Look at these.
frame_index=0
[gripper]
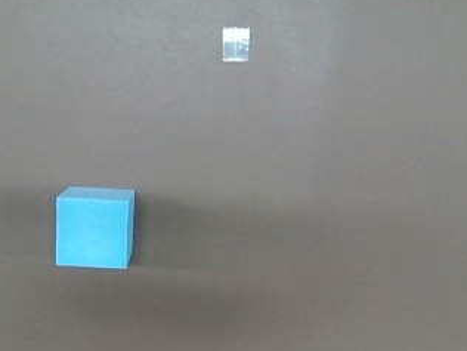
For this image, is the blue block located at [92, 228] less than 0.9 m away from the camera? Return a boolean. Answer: True
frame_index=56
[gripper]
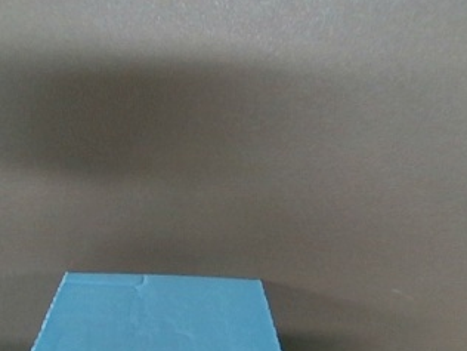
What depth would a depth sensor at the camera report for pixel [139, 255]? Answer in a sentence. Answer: Seen from the camera, pixel [139, 255] lies at a depth of 0.174 m.
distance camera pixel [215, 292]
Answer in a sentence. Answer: The distance from the camera to pixel [215, 292] is 0.166 m.
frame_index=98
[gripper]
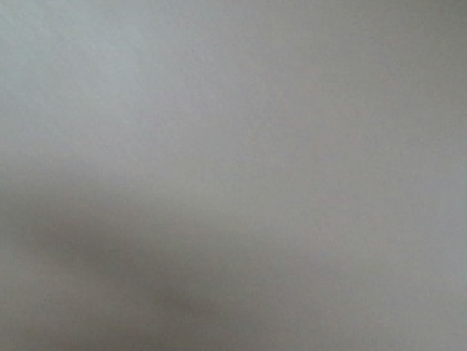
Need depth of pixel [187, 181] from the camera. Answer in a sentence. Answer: In this image, the depth of pixel [187, 181] is roughly 0.353 m.
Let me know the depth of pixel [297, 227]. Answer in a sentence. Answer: Looking through the camera, pixel [297, 227] is about 0.370 m away.
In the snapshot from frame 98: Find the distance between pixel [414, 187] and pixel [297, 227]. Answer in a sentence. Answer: The actual distance between pixel [414, 187] and pixel [297, 227] is close to 0.083 m.
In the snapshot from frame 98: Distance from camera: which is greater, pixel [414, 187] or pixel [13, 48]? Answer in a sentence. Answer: Of the two, pixel [414, 187] and pixel [13, 48], the farther is pixel [414, 187].
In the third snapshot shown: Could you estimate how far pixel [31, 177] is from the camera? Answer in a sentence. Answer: Pixel [31, 177] appears at a camera distance of 0.334 m.
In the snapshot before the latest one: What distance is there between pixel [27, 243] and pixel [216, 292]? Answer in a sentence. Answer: The actual distance between pixel [27, 243] and pixel [216, 292] is close to 0.059 m.
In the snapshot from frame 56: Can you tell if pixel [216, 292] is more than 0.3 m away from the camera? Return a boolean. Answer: False
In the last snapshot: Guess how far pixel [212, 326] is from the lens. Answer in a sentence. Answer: Along the camera's viewing axis, pixel [212, 326] is 0.367 m out.
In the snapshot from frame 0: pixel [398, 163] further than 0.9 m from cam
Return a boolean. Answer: False
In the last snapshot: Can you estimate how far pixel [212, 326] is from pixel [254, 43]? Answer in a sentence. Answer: The distance separating pixel [254, 43] and pixel [212, 326] is roughly 0.180 m.
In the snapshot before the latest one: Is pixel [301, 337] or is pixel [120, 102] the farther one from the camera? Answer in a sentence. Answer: For pixel [301, 337] versus pixel [120, 102], the deeper object is pixel [301, 337].
